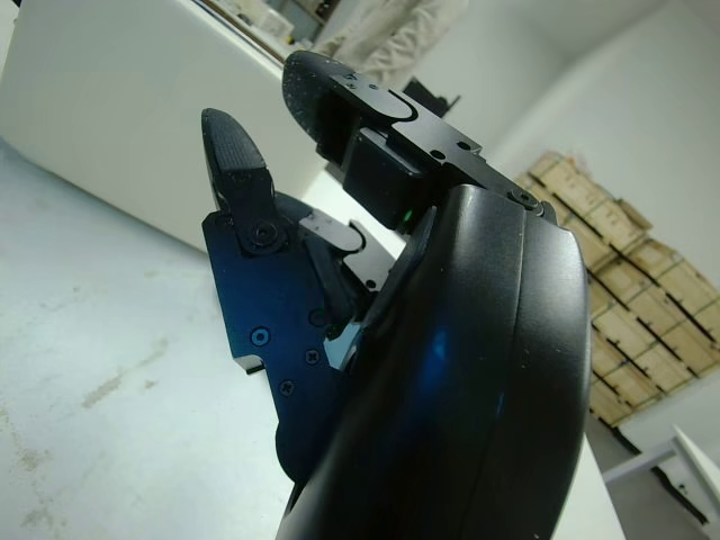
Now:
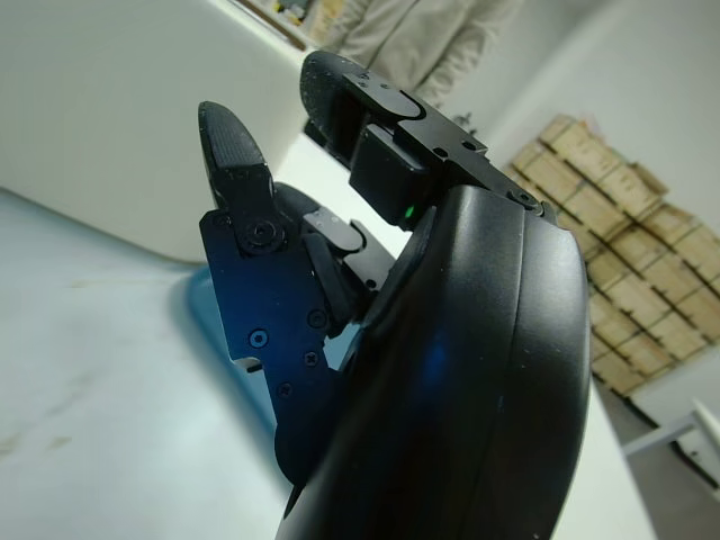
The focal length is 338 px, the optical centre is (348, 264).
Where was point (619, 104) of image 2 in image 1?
[605, 142]
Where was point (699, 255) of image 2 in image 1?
[682, 289]
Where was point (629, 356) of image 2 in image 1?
[616, 385]
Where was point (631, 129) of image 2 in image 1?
[617, 167]
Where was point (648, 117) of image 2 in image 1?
[633, 156]
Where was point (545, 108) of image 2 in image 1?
[535, 144]
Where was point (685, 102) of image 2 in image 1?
[668, 143]
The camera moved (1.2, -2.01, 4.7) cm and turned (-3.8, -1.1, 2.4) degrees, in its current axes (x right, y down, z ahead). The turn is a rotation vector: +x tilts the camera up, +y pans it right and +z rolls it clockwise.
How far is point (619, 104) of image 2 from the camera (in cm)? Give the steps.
Match in image 1: (605, 142)
Lens distortion: small
Corrected for the turn = (605, 142) rotated by (3.8, 1.1, -2.4) degrees = (617, 103)
Disparity in x = 617 - 619 = -2 px, too small to triangulate
Estimated depth: about 267.0 cm
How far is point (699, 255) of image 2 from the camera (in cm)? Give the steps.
Match in image 1: (682, 289)
Lens distortion: too large to triangulate
Estimated depth: about 239.7 cm
